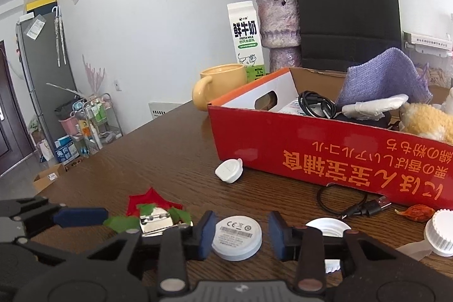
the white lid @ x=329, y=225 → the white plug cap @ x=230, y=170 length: 12 centimetres.
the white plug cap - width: 3 centimetres.
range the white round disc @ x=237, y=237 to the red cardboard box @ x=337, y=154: 11 centimetres.
